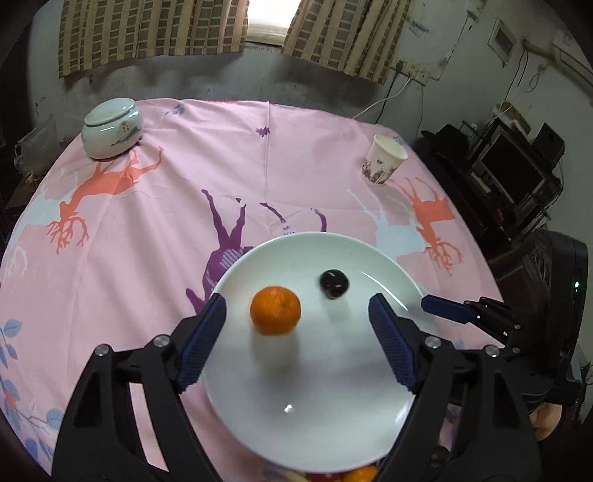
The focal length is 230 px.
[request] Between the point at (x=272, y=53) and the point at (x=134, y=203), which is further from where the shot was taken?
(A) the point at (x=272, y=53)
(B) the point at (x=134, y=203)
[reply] A
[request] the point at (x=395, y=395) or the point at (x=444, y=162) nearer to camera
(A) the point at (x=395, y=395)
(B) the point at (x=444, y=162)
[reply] A
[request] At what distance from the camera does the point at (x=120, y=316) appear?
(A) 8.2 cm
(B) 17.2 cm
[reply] B
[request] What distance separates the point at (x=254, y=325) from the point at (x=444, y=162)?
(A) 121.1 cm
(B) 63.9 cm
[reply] A
